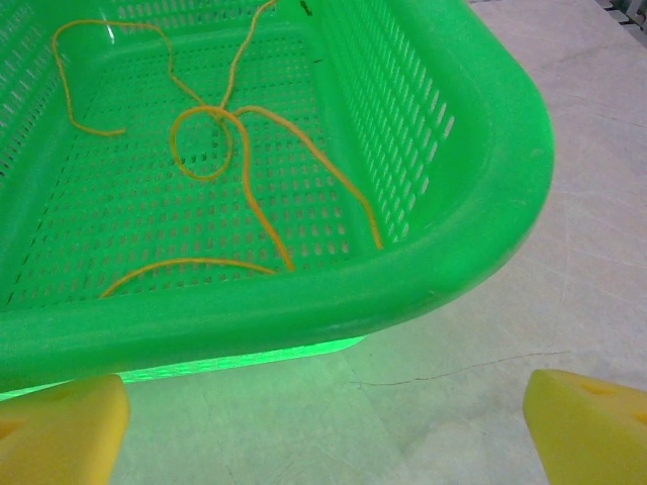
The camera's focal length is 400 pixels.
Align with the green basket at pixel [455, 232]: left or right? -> For the green basket at pixel [455, 232], it's right.
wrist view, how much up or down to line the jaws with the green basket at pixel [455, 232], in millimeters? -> Should be 38 millimetres up.
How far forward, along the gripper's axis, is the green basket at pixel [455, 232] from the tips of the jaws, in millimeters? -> The green basket at pixel [455, 232] is 7 millimetres ahead.
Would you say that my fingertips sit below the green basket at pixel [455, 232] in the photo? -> Yes.
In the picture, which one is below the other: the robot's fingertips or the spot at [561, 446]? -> In the picture, the spot at [561, 446] is below the robot's fingertips.
